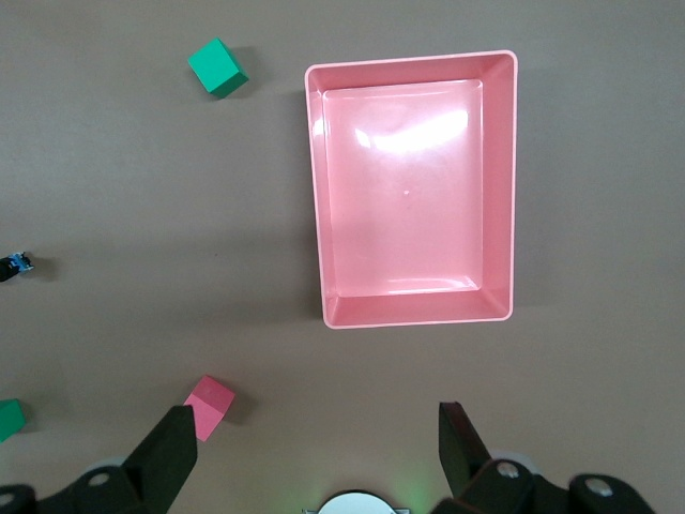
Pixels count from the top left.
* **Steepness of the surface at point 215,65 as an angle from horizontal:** 2 degrees
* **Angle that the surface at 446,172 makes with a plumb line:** 89 degrees
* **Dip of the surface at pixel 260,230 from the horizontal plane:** 0 degrees
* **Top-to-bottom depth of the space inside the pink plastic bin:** 8.9 centimetres
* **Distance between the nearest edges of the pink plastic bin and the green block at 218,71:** 8.8 centimetres
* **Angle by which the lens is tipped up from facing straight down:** 13 degrees
